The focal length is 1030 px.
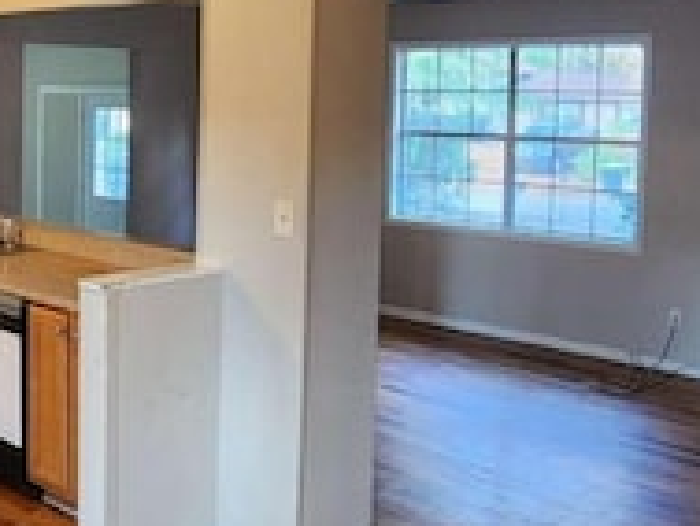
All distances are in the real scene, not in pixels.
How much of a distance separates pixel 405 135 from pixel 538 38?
3.92 feet

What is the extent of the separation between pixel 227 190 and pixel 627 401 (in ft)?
10.2

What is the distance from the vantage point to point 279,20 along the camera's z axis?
322 cm

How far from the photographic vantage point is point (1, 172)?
653cm

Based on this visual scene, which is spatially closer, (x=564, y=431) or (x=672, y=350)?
(x=564, y=431)

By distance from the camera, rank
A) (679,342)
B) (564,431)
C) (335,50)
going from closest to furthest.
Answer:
(335,50) → (564,431) → (679,342)

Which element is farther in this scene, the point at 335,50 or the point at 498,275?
the point at 498,275

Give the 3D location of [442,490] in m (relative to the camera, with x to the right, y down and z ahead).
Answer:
(0.32, 0.88, 4.33)

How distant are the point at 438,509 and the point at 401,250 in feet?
11.3

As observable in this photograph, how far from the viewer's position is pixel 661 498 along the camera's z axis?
447 centimetres

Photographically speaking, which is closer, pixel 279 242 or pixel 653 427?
pixel 279 242

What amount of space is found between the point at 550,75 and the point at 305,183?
3.91m

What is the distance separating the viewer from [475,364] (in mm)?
6315

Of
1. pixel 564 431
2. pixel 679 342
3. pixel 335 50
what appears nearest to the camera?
pixel 335 50

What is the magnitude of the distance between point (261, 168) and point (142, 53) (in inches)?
176

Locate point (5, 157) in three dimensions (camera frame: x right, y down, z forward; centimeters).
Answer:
(-229, -69, 652)

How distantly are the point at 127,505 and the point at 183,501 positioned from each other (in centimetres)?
25

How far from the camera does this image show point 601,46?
653 centimetres

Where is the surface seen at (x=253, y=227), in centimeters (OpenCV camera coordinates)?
(-33, -12, 338)

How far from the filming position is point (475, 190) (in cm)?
716

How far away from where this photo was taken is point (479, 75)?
7067 mm

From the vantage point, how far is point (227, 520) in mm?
3570

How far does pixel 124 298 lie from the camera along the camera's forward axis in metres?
3.11
